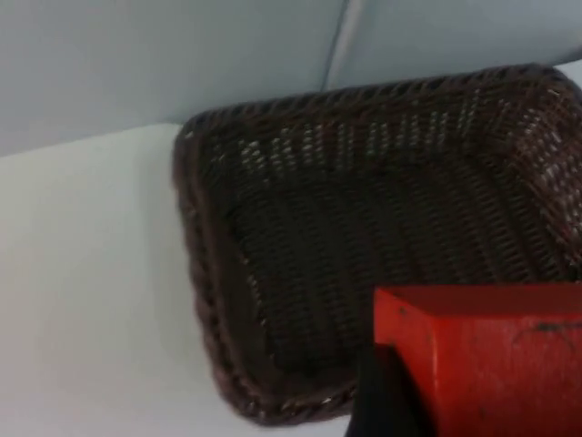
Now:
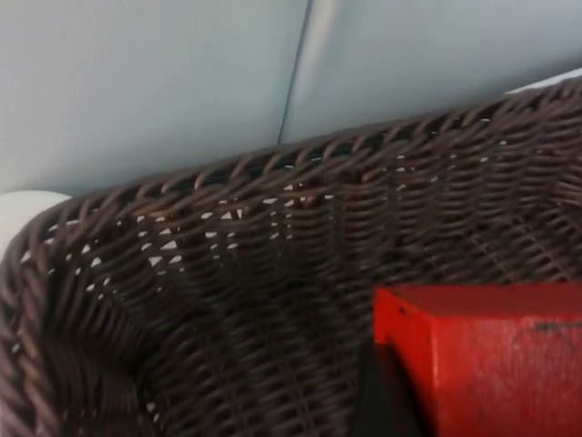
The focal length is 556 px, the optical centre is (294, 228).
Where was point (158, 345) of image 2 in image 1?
[240, 204]
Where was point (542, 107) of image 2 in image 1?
[471, 82]
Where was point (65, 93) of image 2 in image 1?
[198, 60]
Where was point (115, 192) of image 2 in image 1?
[231, 108]
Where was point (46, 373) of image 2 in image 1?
[199, 186]
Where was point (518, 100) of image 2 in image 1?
[455, 78]
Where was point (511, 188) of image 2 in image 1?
[454, 135]
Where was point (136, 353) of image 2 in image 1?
[229, 206]
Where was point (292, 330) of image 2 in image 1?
[316, 205]
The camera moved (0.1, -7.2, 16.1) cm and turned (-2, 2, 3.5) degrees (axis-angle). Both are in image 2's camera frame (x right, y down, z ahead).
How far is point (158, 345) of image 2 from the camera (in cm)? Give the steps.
Same point in image 1: (240, 204)
Lens distortion: small
Corrected for the turn = (240, 204) rotated by (2, -2, -3.5) degrees = (218, 188)
Disparity in y = 188 - 345 = -157 px
Pixels from centre = 188 - 228 = -40 px
Depth = (focal length * move down - pixels from centre * move ahead) / disparity = (556 * (-7.2) - (-40) * 16.1) / (-157) = (-4003.2 - (-644)) / (-157) = -3359.2 / (-157) = 21.4 cm
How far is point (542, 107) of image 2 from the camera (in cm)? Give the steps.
Same point in image 1: (471, 82)
Lens distortion: small
Corrected for the turn = (471, 82) rotated by (2, -2, -3.5) degrees = (442, 53)
Disparity in x = 442 - 542 = -100 px
Pixels from centre = 442 - 294 = 148 px
Depth = (focal length * move right - pixels from centre * move ahead) / disparity = (556 * 0.1 - 148 * 16.1) / (-100) = (55.6 - 2382.8) / (-100) = -2327.2 / (-100) = 23.3 cm
